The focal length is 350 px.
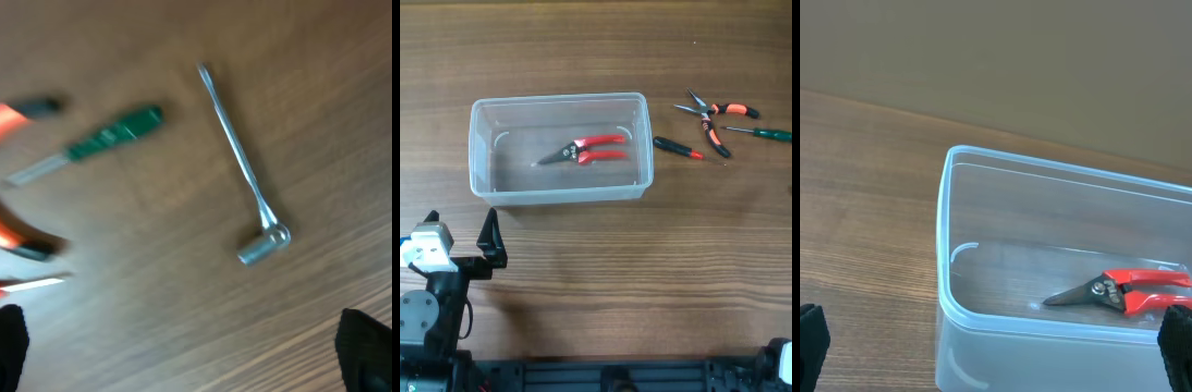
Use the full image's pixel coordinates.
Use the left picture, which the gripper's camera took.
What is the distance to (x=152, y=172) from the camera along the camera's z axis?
0.247 meters

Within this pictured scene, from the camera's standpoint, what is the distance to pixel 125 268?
0.254m

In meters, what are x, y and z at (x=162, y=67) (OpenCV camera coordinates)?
(-0.023, -0.088, 0.241)

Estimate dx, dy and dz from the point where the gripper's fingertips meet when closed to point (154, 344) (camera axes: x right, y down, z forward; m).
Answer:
(-0.026, 0.073, 0.160)

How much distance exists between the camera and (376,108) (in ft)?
0.744

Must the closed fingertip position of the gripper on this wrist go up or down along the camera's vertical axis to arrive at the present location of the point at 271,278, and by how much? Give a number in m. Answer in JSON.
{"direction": "down", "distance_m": 0.021}

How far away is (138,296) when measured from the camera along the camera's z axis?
0.254 meters

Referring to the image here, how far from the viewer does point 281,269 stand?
9.48 inches

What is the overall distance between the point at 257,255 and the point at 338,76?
126 mm

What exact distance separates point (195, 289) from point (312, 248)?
0.084m

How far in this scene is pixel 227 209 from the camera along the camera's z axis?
0.796 feet

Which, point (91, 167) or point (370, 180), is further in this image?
point (91, 167)

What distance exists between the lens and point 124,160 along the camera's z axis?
0.249 metres

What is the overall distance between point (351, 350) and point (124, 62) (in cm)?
22.2

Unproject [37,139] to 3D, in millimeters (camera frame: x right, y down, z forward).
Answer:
(-117, -42, 256)

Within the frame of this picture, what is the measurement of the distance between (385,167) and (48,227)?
0.237 m

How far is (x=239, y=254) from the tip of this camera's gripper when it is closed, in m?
0.152

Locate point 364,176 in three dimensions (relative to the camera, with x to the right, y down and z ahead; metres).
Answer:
(0.108, -0.012, 0.230)

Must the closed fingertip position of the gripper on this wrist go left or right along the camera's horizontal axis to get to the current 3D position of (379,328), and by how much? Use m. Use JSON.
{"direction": "right", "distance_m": 0.045}

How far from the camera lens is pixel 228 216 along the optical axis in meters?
0.243

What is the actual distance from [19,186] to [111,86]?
0.338ft

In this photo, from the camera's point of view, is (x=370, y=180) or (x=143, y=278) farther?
(x=143, y=278)

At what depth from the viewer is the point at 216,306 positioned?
24.8cm

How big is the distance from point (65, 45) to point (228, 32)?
11.6 cm

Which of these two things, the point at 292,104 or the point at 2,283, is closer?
the point at 292,104
